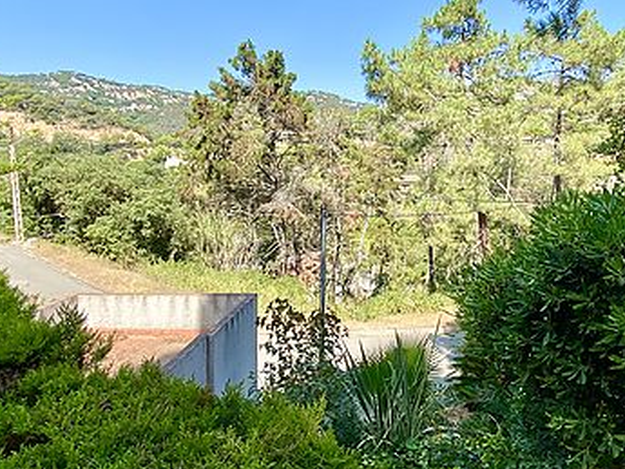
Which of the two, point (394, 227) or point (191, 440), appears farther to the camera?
point (394, 227)

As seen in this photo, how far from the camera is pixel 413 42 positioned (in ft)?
44.9

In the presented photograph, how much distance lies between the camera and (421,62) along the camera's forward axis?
1320 centimetres

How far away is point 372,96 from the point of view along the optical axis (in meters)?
14.3

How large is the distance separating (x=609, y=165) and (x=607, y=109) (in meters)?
1.39

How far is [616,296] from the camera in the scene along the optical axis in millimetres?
1669

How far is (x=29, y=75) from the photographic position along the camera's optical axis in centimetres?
4810

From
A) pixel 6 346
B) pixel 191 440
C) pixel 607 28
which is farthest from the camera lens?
pixel 607 28

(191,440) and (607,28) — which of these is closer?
(191,440)

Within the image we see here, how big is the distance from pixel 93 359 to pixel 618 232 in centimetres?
219

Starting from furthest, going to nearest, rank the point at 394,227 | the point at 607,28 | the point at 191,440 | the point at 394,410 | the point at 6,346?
the point at 394,227 → the point at 607,28 → the point at 394,410 → the point at 6,346 → the point at 191,440

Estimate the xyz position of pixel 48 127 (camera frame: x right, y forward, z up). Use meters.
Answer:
(-14.18, 32.23, 5.99)

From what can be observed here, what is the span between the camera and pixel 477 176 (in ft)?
40.2

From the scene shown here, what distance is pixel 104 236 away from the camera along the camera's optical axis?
15.7m

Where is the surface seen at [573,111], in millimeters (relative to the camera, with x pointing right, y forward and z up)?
(6137, 12001, 2901)

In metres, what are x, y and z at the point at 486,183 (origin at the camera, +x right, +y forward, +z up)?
(4.08, 12.28, 1.20)

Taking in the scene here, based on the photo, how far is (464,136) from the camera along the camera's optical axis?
1213 centimetres

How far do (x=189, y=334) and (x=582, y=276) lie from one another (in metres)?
6.49

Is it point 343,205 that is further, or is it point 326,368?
point 343,205

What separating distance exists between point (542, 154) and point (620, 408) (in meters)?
11.1

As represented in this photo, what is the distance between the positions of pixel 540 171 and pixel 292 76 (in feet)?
25.0

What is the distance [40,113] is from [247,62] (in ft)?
70.2

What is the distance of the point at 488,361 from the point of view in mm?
2320
